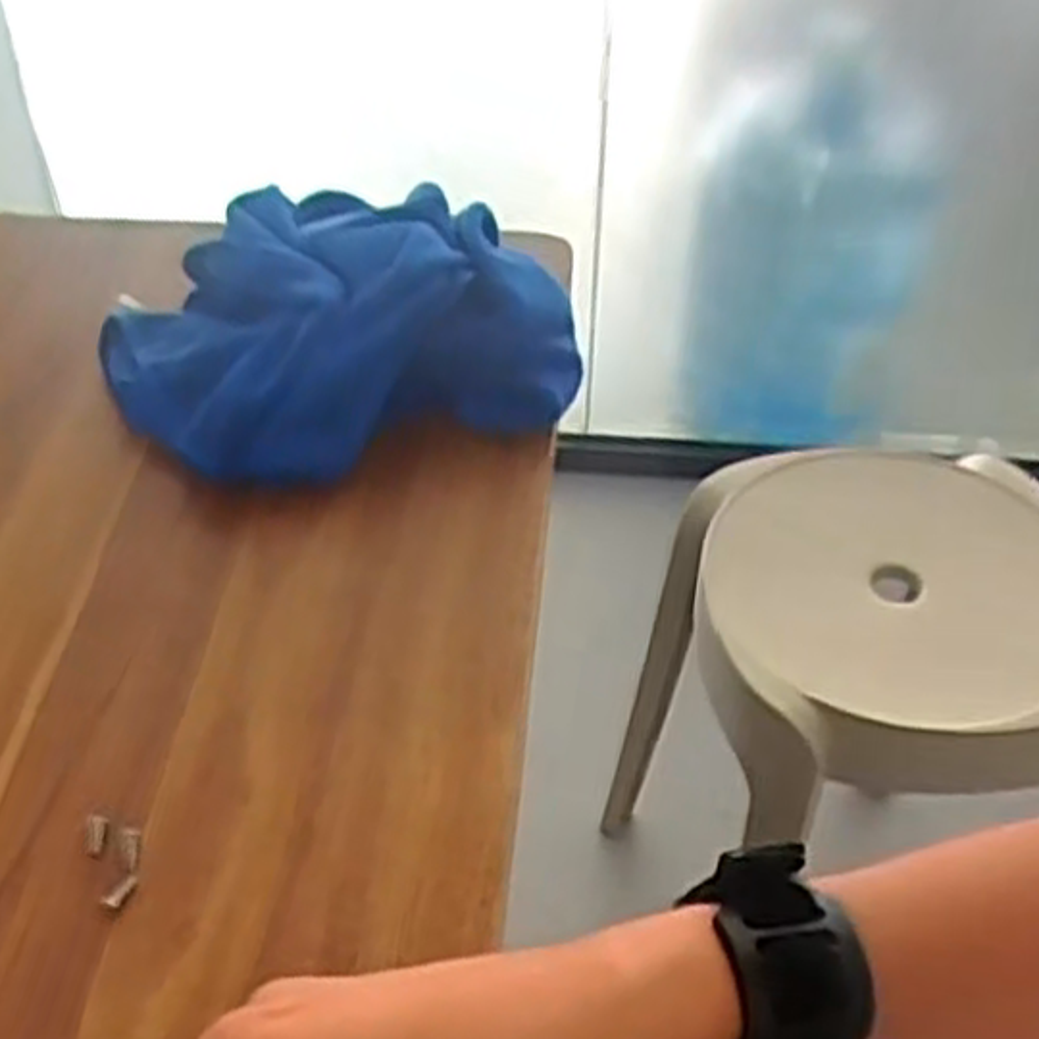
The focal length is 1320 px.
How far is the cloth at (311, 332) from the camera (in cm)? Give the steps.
Edges: (106, 384), (555, 277)
Real size ≈ 21.2 cm
Apparent size = √((555 − 106)² + (384 − 277)²) = 462 px
Distance from the camera = focal length × real size ÷ apparent size = 1320 × 21.2 ÷ 462 = 60.6 cm
